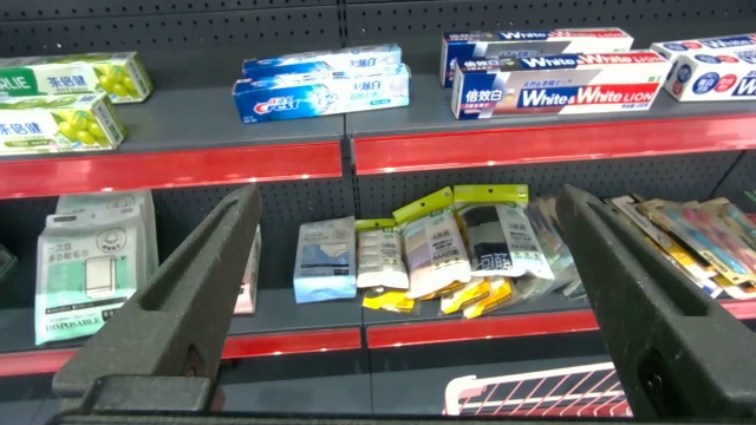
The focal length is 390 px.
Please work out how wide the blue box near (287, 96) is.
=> 0.044 meters
